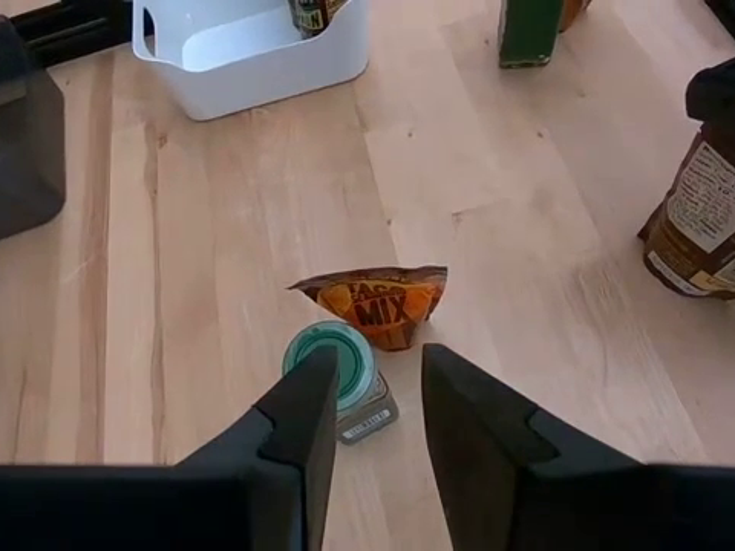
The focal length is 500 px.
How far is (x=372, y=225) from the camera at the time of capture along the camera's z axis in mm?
384

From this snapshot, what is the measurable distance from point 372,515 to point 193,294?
0.206 m

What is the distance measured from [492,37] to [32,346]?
47.1 cm

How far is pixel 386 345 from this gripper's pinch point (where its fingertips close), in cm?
22.7

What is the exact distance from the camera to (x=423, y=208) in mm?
385

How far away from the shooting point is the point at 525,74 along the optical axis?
0.427 metres

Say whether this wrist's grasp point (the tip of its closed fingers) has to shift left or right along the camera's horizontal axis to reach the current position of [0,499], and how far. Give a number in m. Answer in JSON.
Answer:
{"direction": "left", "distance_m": 0.029}

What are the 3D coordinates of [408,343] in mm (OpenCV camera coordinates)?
(27, 46, 337)

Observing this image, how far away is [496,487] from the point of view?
0.070 meters

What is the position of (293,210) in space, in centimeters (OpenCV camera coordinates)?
(-6.1, -5.3, 40.0)

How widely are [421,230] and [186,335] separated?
0.640ft

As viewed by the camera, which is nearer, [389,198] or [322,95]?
[389,198]

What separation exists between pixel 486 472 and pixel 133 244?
0.401m

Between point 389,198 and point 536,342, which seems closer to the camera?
point 536,342

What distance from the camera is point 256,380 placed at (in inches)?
13.59

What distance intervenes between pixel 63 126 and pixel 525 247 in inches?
17.86

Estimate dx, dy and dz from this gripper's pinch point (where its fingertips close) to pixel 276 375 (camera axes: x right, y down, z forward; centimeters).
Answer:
(-6.7, 5.2, 23.5)

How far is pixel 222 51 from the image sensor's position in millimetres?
483

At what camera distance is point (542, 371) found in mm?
325

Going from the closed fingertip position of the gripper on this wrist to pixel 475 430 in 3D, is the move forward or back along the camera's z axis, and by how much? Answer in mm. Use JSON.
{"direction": "back", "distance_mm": 33}

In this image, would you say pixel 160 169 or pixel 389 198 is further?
pixel 160 169

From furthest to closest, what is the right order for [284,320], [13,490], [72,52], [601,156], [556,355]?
1. [72,52]
2. [601,156]
3. [284,320]
4. [556,355]
5. [13,490]

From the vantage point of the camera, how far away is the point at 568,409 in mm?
314

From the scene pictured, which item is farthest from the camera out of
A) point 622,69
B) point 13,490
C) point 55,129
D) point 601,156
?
point 55,129

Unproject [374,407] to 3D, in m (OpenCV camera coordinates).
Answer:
(0.003, 0.069, 0.259)

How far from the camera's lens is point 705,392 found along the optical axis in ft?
1.014

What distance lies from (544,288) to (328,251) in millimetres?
156
